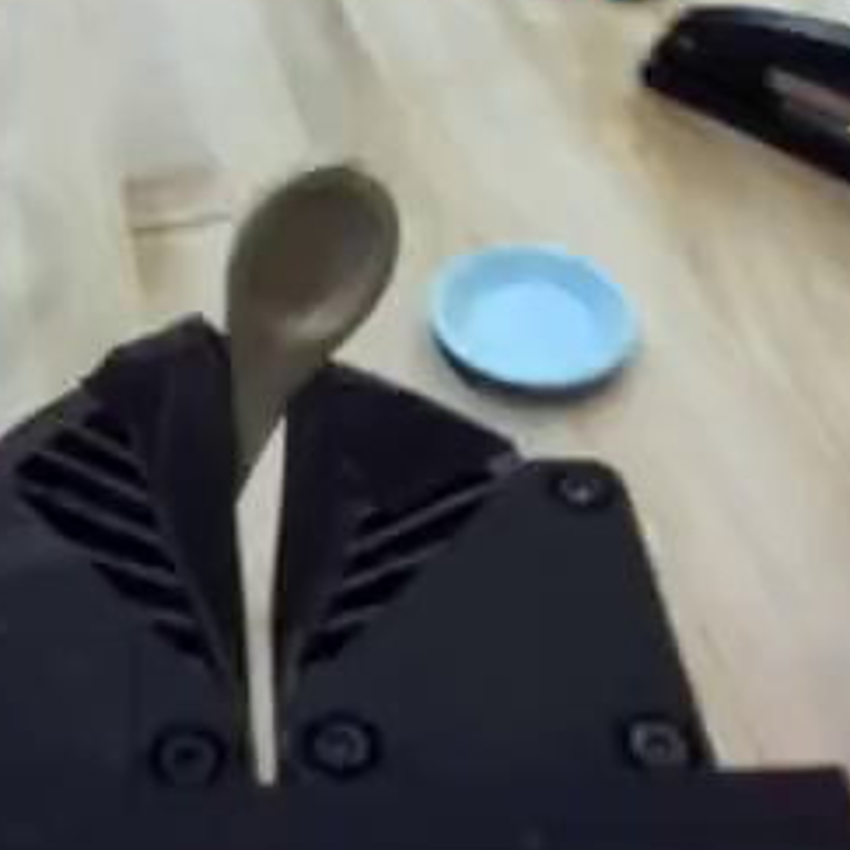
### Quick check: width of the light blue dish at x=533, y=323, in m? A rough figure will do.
It measures about 0.08 m.

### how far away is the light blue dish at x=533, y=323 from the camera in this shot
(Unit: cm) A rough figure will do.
It's roughly 50 cm from the lens.

